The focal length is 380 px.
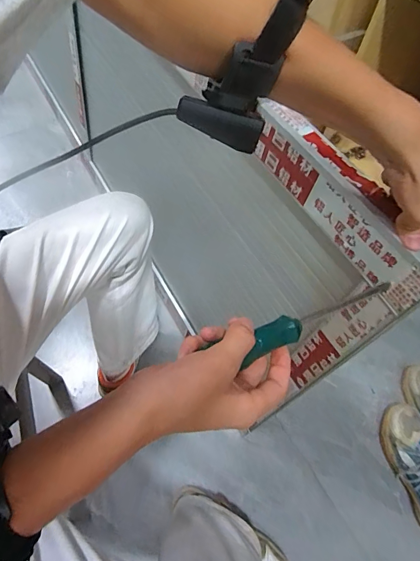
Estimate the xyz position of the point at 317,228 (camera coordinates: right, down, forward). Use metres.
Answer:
(0.121, -0.061, 0.446)

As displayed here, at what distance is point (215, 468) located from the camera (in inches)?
33.80

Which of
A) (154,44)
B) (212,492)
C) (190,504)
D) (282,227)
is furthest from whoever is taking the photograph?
(212,492)

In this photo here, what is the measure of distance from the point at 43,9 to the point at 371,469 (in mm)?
998

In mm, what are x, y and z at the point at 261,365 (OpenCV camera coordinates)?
(41, 71, 324)

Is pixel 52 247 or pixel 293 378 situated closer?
pixel 52 247

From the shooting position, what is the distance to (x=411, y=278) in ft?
1.178

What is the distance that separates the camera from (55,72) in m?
1.329

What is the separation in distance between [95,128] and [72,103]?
439mm

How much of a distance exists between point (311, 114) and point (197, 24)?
0.350 feet

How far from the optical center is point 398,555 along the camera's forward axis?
819 mm

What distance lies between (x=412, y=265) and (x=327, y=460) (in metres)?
0.670

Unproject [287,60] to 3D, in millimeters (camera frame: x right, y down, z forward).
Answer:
(51, -147, 253)

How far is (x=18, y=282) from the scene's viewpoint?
49.1 centimetres

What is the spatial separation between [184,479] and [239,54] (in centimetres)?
82.7

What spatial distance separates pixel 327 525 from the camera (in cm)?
83.2

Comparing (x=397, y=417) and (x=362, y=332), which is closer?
(x=362, y=332)

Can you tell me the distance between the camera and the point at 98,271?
0.581m

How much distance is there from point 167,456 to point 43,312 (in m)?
0.513

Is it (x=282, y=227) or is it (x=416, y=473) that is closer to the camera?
(x=282, y=227)

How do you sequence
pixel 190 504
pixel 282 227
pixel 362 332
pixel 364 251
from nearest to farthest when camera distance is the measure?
pixel 364 251 < pixel 362 332 < pixel 282 227 < pixel 190 504

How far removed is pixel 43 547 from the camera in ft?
1.219

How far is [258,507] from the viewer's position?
82.2 cm
